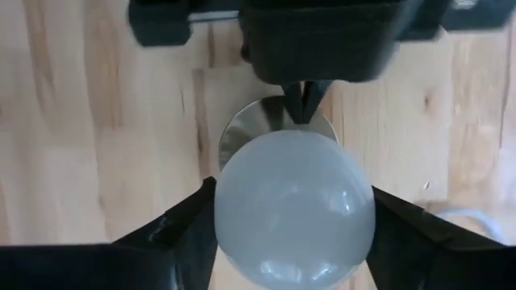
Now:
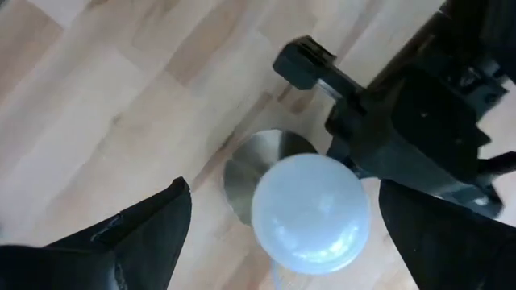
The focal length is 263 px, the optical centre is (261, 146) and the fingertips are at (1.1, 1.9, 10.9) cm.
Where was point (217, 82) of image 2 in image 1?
[147, 100]
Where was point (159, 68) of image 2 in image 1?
[90, 131]
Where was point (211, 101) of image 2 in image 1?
[157, 119]
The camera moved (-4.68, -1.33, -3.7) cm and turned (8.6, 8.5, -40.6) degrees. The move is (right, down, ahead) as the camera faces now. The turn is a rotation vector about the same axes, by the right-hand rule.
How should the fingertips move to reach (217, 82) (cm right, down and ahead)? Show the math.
Match in image 1: (147, 100)
Lens distortion: small
Corrected for the turn = (147, 100) rotated by (-8.6, -8.5, 40.6) degrees = (153, 57)
Disparity in x = 153 - 217 = -64 px
Pixels from centre = 153 - 261 = -108 px
Depth = (focal length × move right - pixels from centre × move ahead) / disparity = (263 × (-4.68) - (-108) × (-3.7)) / (-64) = (-1230.84 - 399.6) / (-64) = -1630.44 / (-64) = 25.5 cm
Right of the camera = (x - centre x) × depth / focal length = (217 - 261) × 25.5 / 263 = -4.3 cm
Down from the camera = (y - centre y) × depth / focal length = (82 - 146) × 25.5 / 263 = -6.2 cm
Offset = (right, down, depth) - fingertips = (-4.3, -6.2, 25.5) - (1.1, 1.9, 10.9) = (-5.4, -8.1, 14.6) cm
Between the fingers? no
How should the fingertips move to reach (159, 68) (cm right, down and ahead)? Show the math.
Match in image 1: (90, 131)
Lens distortion: small
Corrected for the turn = (90, 131) rotated by (-8.6, -8.5, 40.6) degrees = (82, 38)
Disparity in x = 82 - 159 = -77 px
Pixels from centre = 82 - 261 = -179 px
Depth = (focal length × move right - pixels from centre × move ahead) / disparity = (263 × (-4.68) - (-179) × (-3.7)) / (-77) = (-1230.84 - 662.3) / (-77) = -1893.14 / (-77) = 24.6 cm
Right of the camera ≈ -9.6 cm
Down from the camera ≈ -7.4 cm
Offset = (right, down, depth) - fingertips = (-9.6, -7.4, 24.6) - (1.1, 1.9, 10.9) = (-10.7, -9.3, 13.7) cm
Between the fingers? no
